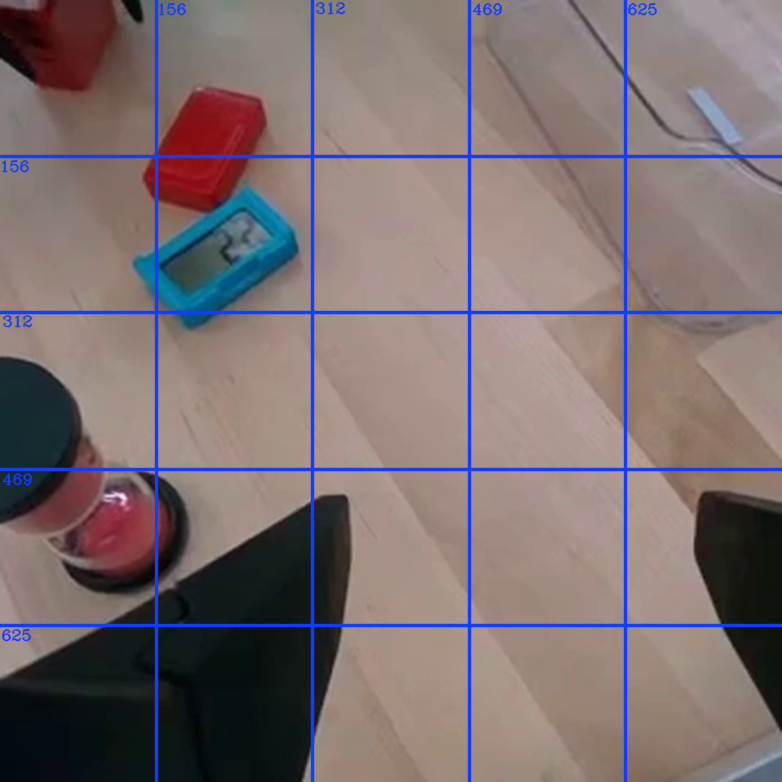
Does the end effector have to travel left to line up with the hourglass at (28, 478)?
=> yep
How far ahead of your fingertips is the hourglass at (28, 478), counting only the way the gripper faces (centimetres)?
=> 7 centimetres
